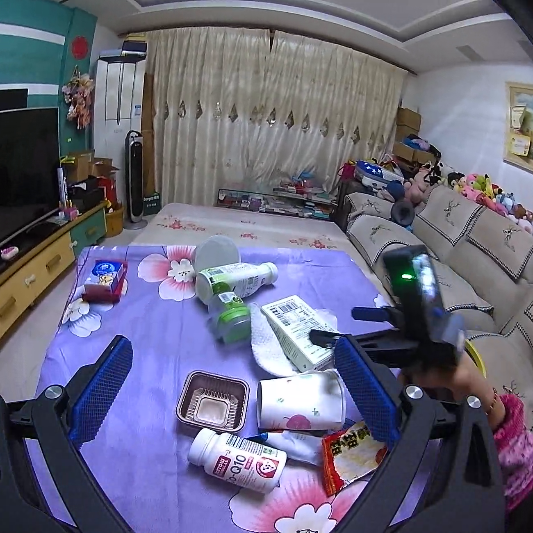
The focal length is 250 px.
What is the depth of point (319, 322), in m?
0.340
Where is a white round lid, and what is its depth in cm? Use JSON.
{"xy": [217, 250], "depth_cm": 43.3}
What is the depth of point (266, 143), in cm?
256.5
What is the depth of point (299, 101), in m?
2.233
